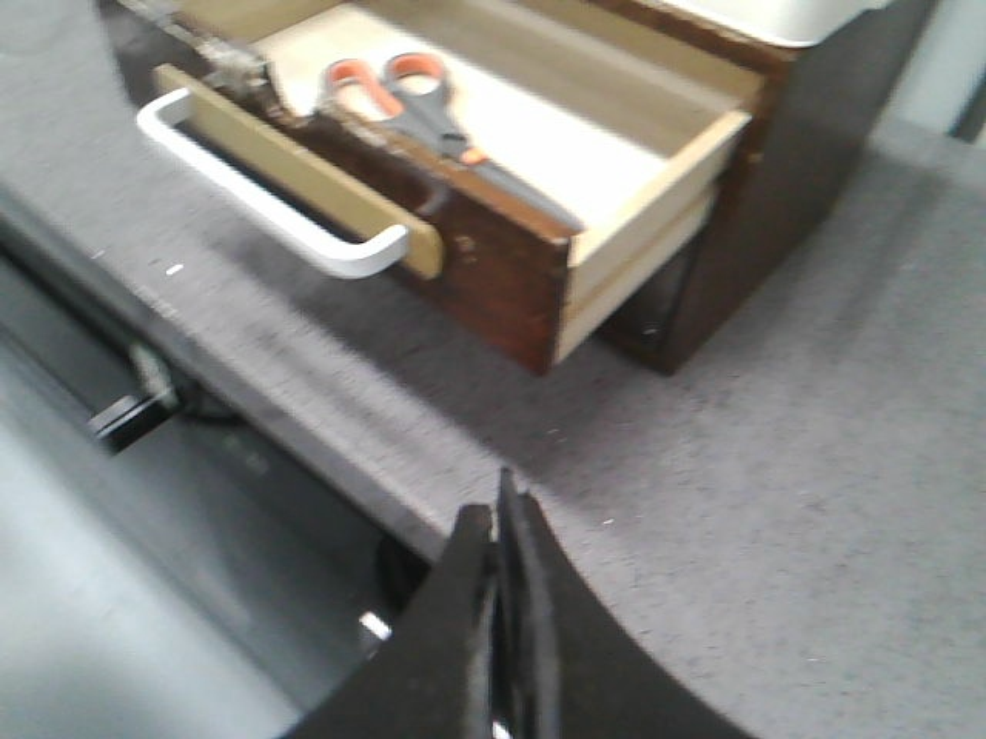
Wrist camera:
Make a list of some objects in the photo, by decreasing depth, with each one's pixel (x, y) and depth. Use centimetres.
- wooden drawer box: [647, 122]; 44.0 cm
- orange-handled scissors: [424, 117]; 43.0 cm

